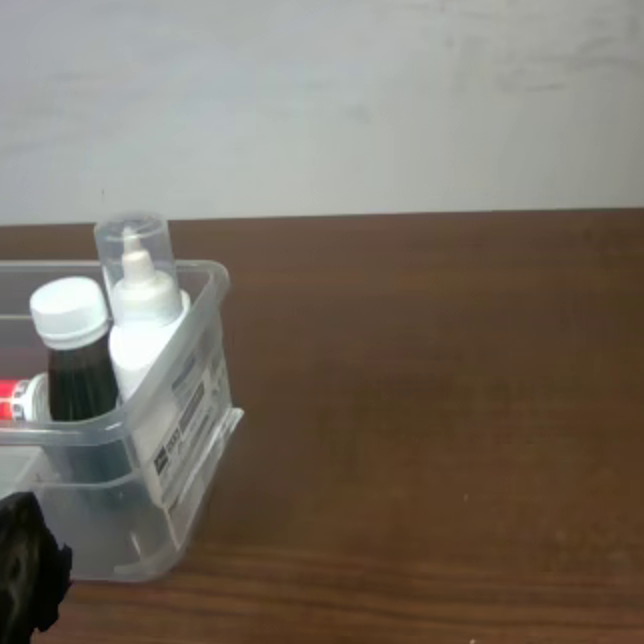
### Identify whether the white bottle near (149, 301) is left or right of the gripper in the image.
left

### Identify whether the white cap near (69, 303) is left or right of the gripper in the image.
left

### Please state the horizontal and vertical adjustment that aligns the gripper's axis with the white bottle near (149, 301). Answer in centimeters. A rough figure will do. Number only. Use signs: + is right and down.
(-9, 5)

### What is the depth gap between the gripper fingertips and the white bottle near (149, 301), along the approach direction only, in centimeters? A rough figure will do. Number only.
18

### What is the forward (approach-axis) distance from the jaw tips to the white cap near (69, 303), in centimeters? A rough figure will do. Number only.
17

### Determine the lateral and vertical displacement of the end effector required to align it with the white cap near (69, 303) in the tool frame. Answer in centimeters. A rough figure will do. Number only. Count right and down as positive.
(-12, 5)

